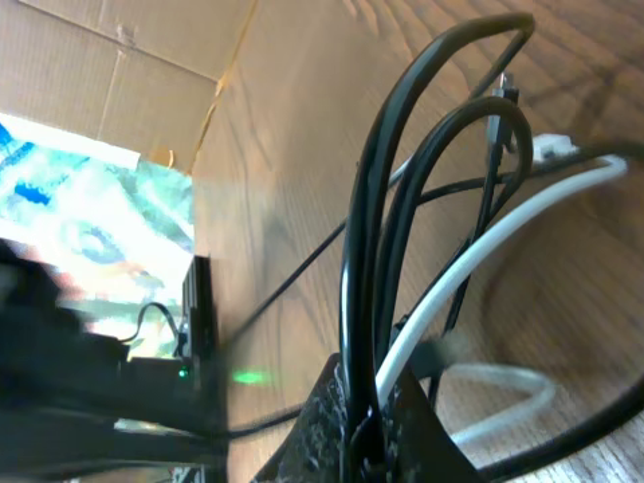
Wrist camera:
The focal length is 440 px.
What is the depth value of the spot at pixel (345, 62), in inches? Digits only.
15.1
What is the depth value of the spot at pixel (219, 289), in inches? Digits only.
22.4
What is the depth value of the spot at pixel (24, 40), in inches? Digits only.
29.6
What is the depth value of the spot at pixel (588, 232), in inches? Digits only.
6.1
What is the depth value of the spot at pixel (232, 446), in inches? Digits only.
16.4
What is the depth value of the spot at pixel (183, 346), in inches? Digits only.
21.1
